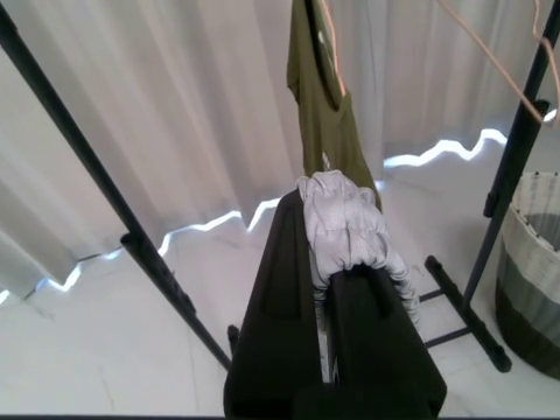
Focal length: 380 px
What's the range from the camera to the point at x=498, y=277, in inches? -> approximately 39.9 in
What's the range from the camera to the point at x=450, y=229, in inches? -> approximately 53.7 in
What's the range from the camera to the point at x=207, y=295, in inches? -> approximately 52.9 in
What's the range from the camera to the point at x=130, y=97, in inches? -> approximately 44.7 in
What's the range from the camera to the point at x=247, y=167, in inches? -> approximately 57.4 in
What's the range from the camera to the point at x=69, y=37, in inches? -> approximately 38.2 in
